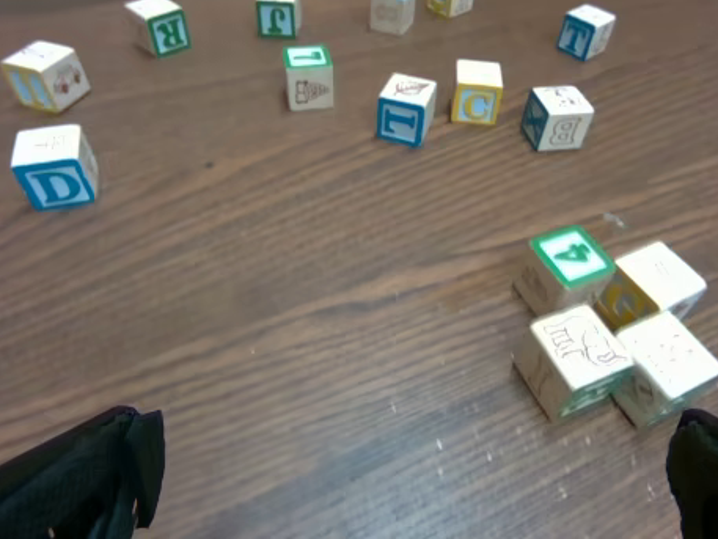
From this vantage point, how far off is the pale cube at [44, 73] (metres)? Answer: The camera is separated from the pale cube at [44, 73] by 0.30 metres.
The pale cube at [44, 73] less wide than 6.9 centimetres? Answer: Yes
